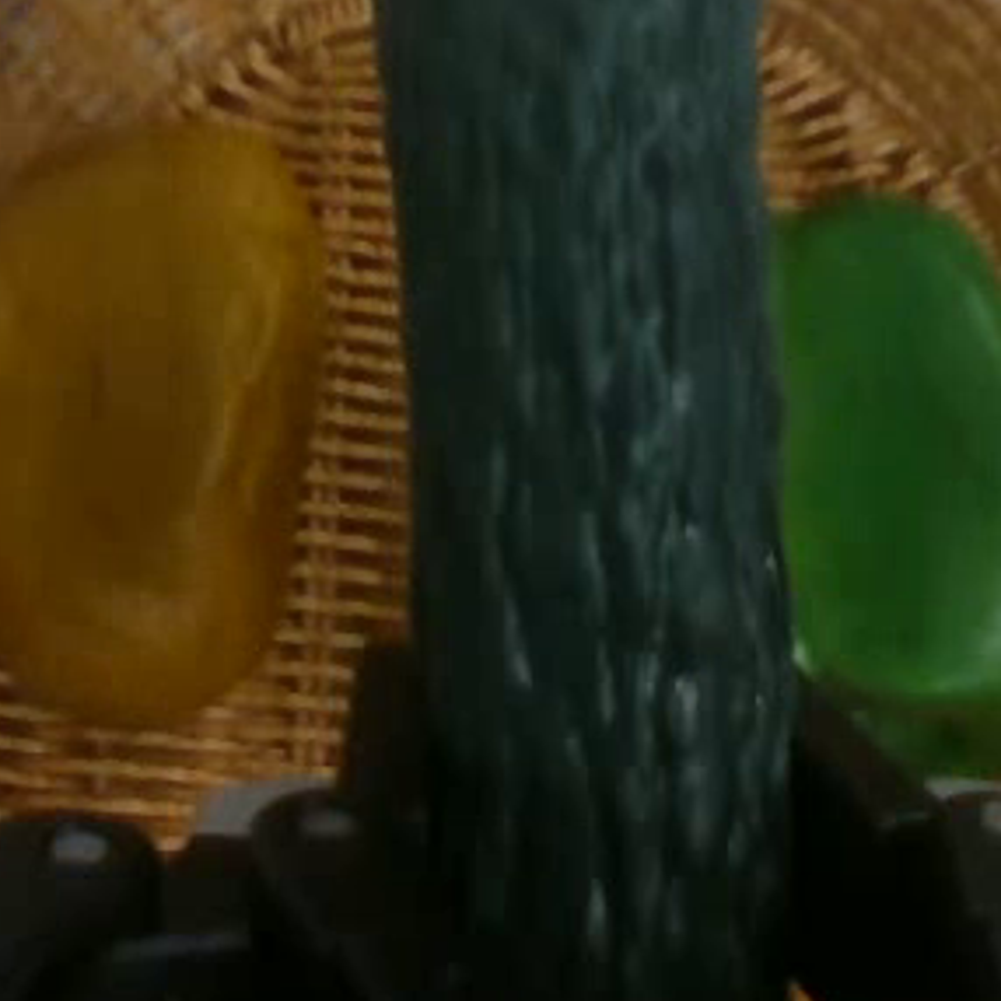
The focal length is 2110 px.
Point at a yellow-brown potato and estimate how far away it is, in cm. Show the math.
Pixel: (120, 400)
Edge pixels: (71, 711), (158, 130)
Size in the image = sqrt((158 - 71)^2 + (711 - 130)^2) = 587 px
Actual size ≈ 8.4 cm
Depth = focal length * actual size / size in the image = 2110 * 8.4 / 587 = 30.2 cm
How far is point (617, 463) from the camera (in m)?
0.142
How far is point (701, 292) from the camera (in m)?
0.143
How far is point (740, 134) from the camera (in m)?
0.146
